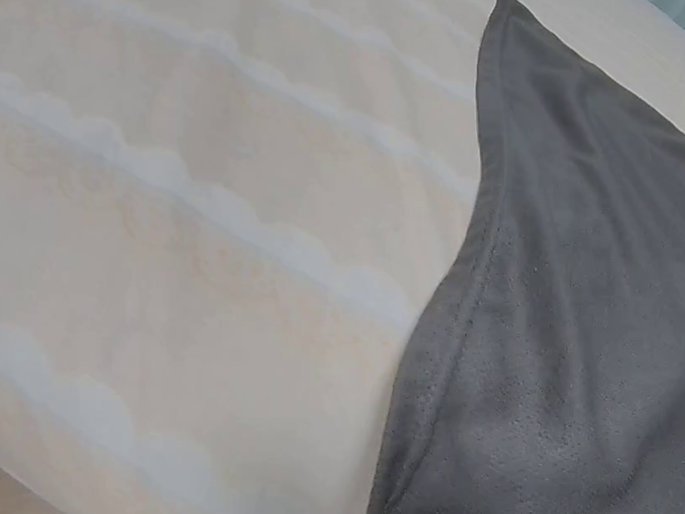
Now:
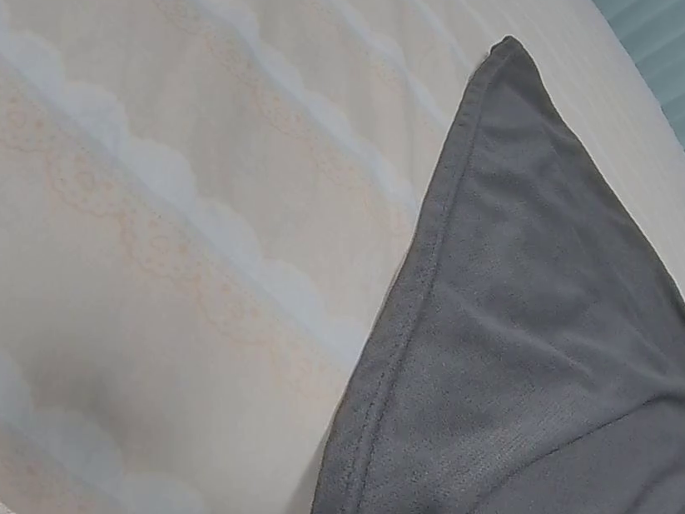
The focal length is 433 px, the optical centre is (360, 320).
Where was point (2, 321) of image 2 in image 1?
[22, 305]
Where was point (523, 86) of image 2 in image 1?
[529, 37]
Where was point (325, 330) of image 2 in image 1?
[335, 279]
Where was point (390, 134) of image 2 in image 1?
[388, 104]
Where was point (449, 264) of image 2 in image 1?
[478, 207]
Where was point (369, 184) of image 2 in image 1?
[371, 147]
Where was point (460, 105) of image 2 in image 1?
[464, 70]
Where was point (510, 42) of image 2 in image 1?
out of view
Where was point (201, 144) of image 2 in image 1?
[192, 141]
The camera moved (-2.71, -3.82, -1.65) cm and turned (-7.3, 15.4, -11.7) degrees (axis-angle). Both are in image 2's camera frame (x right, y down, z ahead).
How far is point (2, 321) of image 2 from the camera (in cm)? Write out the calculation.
Same point in image 1: (22, 305)
Lens distortion: too large to triangulate
Depth ≈ 8.9 cm
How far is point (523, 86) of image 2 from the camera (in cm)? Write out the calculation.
Same point in image 1: (529, 37)
Lens distortion: too large to triangulate
Depth ≈ 28.1 cm
